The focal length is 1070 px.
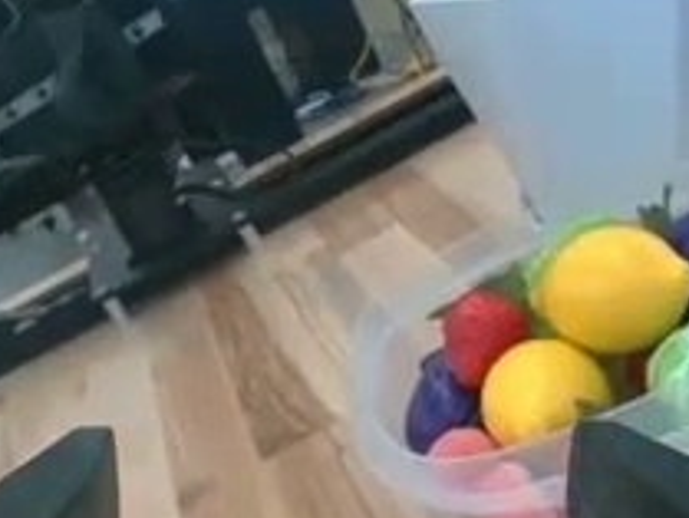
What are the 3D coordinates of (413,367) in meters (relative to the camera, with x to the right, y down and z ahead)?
(0.027, 0.045, 0.442)

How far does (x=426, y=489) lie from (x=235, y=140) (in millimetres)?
840

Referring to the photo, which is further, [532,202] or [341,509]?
[532,202]

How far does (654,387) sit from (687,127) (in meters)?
0.175

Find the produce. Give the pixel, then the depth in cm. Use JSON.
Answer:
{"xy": [608, 334], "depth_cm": 36.3}

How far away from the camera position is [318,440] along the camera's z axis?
1.591 feet

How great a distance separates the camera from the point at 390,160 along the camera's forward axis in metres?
0.778

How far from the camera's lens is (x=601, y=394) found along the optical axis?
0.361 metres

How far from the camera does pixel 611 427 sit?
0.107 m

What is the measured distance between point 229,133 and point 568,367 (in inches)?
32.68

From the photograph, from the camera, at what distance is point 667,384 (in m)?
0.336

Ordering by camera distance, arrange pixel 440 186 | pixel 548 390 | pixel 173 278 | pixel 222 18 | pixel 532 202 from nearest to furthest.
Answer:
pixel 548 390 → pixel 532 202 → pixel 440 186 → pixel 173 278 → pixel 222 18

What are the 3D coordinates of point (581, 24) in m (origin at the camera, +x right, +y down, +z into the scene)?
(0.096, -0.096, 0.454)

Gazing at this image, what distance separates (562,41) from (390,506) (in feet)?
0.667

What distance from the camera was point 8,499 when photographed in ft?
0.276

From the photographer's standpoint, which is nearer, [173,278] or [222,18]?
[173,278]

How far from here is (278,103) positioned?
116.7cm

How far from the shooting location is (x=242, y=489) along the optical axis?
47.5 cm
